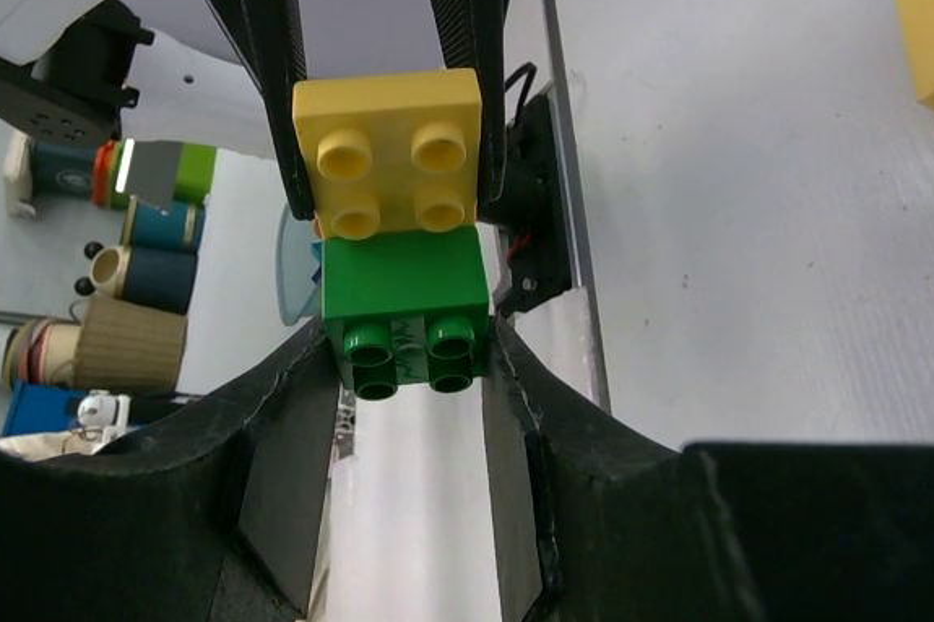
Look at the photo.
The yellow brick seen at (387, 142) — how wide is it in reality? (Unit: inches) 1.2 inches.
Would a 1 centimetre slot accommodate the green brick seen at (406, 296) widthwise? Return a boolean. False
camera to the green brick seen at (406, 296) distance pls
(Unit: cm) 12.3 centimetres.
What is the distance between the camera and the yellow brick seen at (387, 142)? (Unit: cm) 11.0 centimetres.
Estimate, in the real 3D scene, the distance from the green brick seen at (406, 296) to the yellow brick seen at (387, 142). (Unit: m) 0.031 metres.
